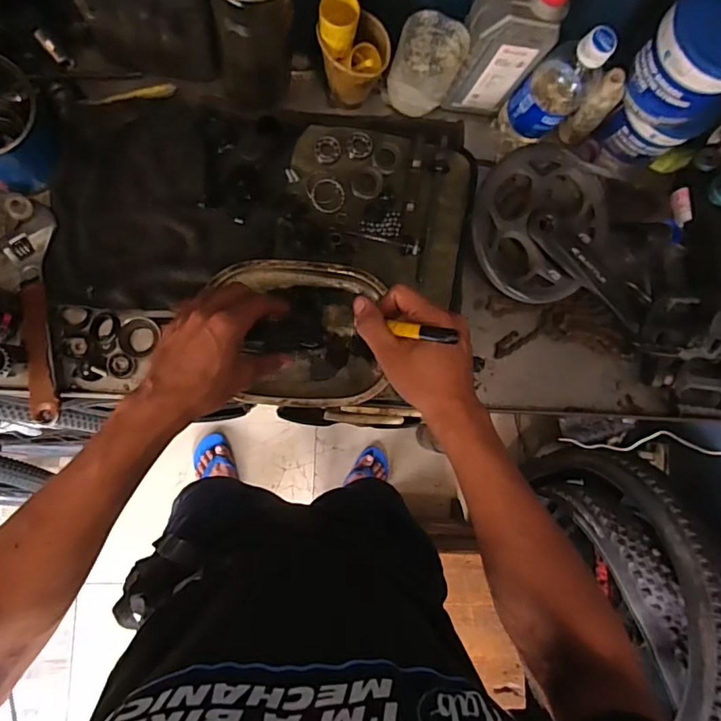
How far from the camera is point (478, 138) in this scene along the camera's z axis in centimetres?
66.0

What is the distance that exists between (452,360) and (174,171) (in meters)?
0.380

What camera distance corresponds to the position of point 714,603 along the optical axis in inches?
34.46

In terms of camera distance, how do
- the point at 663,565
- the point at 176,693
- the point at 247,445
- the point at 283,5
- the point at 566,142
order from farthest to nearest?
the point at 247,445, the point at 663,565, the point at 566,142, the point at 283,5, the point at 176,693

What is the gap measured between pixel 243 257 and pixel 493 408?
0.342 meters

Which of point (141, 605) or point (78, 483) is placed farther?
point (141, 605)

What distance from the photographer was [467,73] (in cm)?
56.0

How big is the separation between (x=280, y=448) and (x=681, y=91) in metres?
1.131

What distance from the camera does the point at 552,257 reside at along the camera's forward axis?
608mm

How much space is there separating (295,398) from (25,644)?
1.004ft

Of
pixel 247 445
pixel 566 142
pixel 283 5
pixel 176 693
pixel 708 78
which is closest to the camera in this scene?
pixel 176 693

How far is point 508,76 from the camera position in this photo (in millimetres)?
565

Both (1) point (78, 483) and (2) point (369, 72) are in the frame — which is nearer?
(1) point (78, 483)

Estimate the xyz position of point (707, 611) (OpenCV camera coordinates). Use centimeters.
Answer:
(59.3, 43.1, 87.8)

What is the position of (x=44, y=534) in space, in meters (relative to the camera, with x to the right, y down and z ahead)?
(-0.221, 0.122, 0.342)

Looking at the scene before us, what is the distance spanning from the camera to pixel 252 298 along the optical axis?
0.439 m

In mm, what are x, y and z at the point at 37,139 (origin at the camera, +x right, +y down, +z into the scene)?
(-341, -233, 523)

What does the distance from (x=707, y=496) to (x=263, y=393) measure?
41.30 inches

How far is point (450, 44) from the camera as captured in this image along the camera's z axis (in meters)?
0.559

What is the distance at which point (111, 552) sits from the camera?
125.5 cm

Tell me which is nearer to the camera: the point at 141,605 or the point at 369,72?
the point at 141,605

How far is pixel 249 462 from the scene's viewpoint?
1353mm

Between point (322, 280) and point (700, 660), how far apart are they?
36.24 inches
